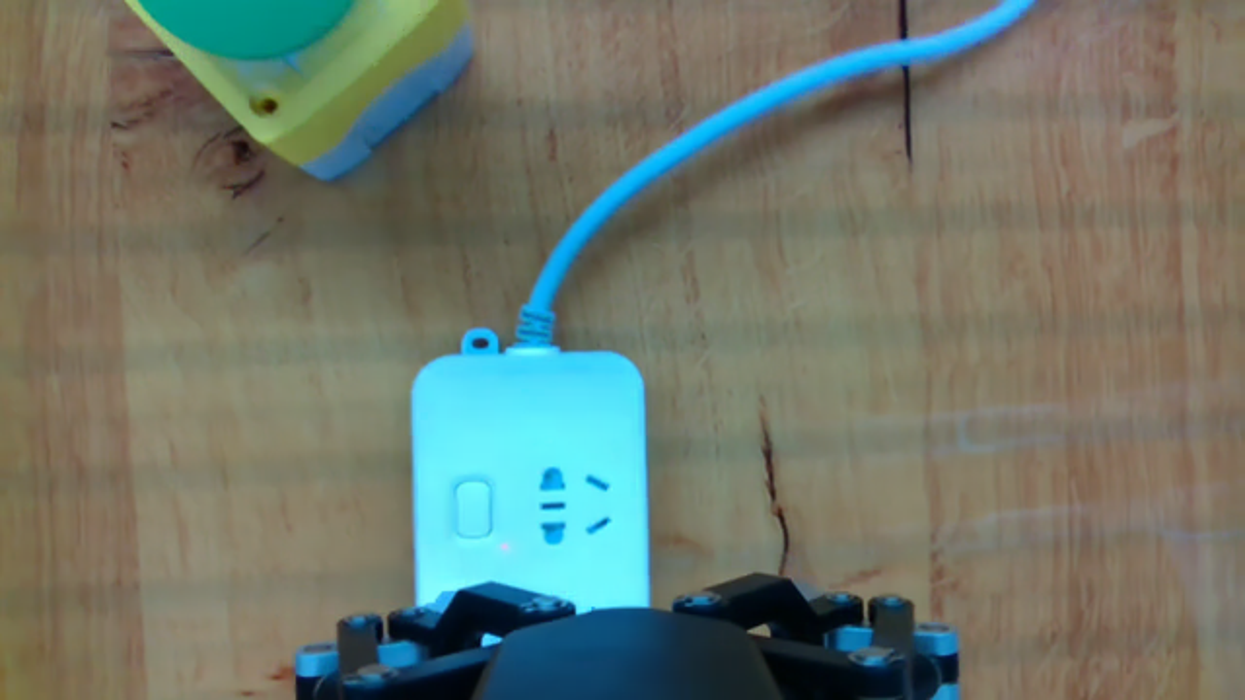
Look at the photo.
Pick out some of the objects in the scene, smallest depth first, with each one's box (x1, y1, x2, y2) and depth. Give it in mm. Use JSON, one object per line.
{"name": "yellow push button box", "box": [126, 0, 473, 181], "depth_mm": 236}
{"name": "white power strip", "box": [412, 331, 650, 611], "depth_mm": 278}

